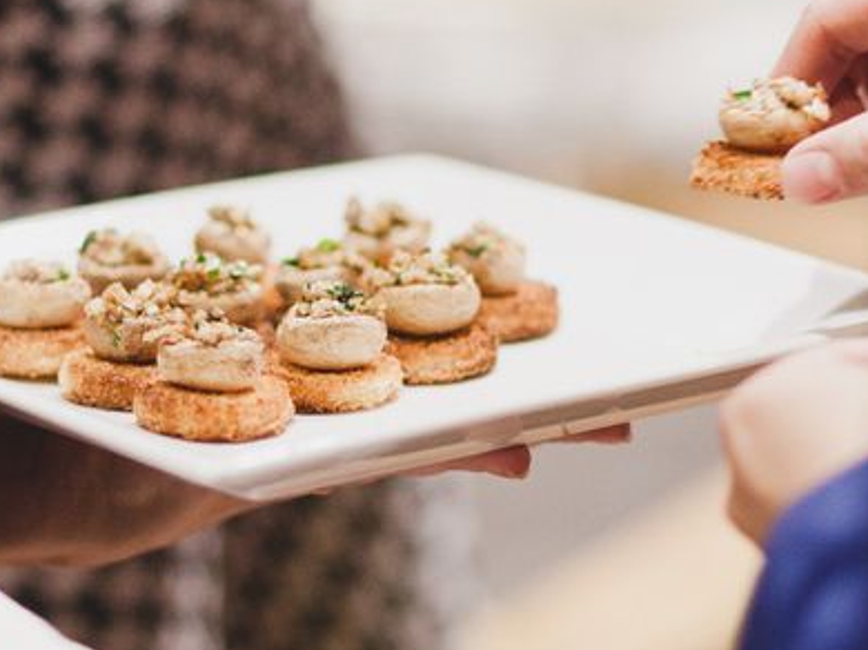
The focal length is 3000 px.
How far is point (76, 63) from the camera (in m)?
1.171
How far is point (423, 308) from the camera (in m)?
0.910
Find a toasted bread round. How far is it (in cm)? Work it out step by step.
Pixel: (214, 410)
Endpoints: (134, 410), (292, 410)
Size in the image = 292 - 134 = 158 px
Physical size ≈ 4.4 cm
Depth = focal length · physical size / size in the image = 3000 · 4.4 / 158 = 83.5 cm
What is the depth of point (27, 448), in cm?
90.1
